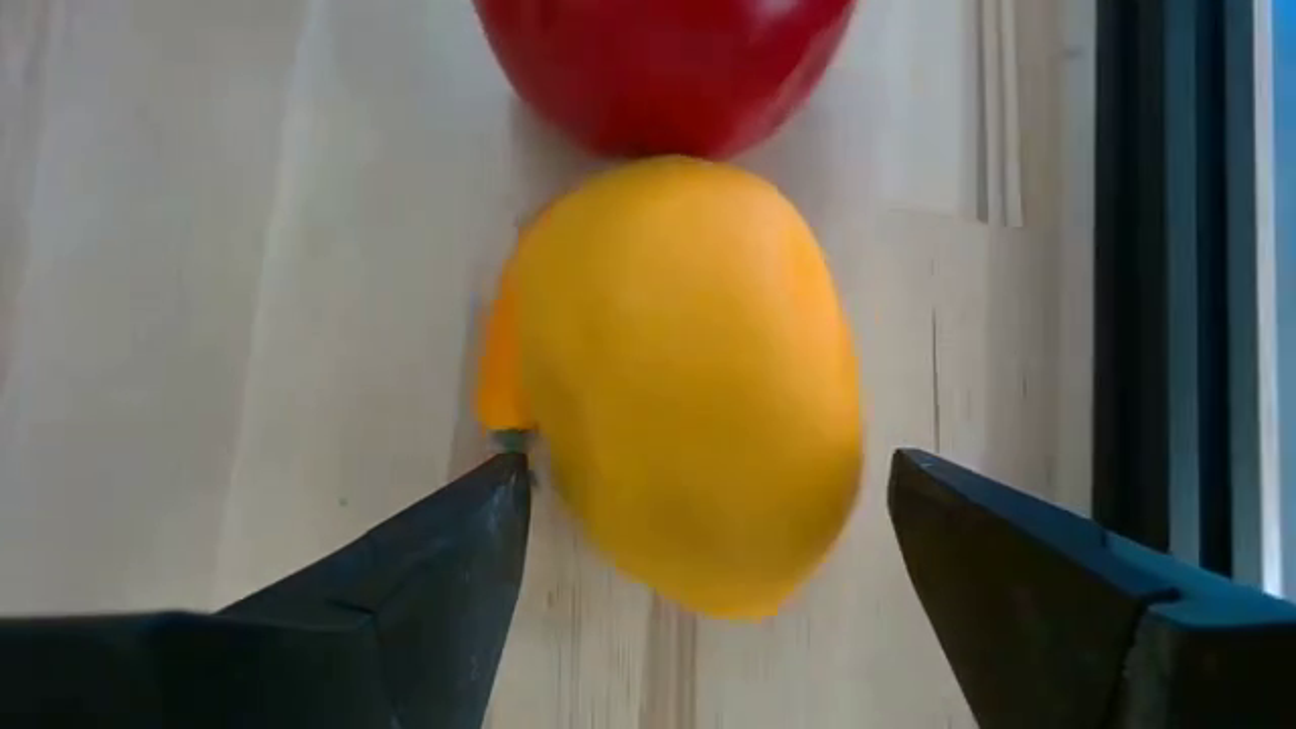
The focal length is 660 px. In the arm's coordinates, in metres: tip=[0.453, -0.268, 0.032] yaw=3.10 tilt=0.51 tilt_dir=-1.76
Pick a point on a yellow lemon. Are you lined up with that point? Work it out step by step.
Yellow lemon: at (685, 385)
Where the gripper would land: (723, 478)
Gap right in the picture ≈ -0.008 m
Gap up in the picture ≈ 0.015 m
Picture right, in the arm's axes = (cos(yaw), sin(yaw)) = (cos(3.10), sin(3.10)) = (-0.999, 0.042)
Picture up, in the arm's axes = (-sin(yaw), cos(yaw)) = (-0.042, -0.999)
Move = gap right × picture right + gap up × picture up = -0.008 × (-0.999, 0.042) + 0.015 × (-0.042, -0.999) = (0.007, -0.015) m
New position = tip + move = (0.453, -0.268) + (0.007, -0.015) = (0.460, -0.283) m
Length of the move = √(0.007² + (-0.015)²) = 0.017 m
Lined up (within 0.02 m)? 0.017 < 0.02, so yes
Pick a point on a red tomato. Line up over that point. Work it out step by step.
Red tomato: at (665, 59)
Where the gripper would land: (723, 478)
Gap right in the picture ≈ -0.012 m
Gap up in the picture ≈ 0.065 m
Picture right, in the arm's axes = (cos(yaw), sin(yaw)) = (cos(3.10), sin(3.10)) = (-0.999, 0.042)
Picture up, in the arm's axes = (-sin(yaw), cos(yaw)) = (-0.042, -0.999)
Move = gap right × picture right + gap up × picture up = -0.012 × (-0.999, 0.042) + 0.065 × (-0.042, -0.999) = (0.009, -0.065) m
New position = tip + move = (0.453, -0.268) + (0.009, -0.065) = (0.462, -0.333) m
Length of the move = √(0.009² + (-0.065)²) = 0.066 m
Lined up before the move (within 0.02 m)? 0.066 ≥ 0.02, so no
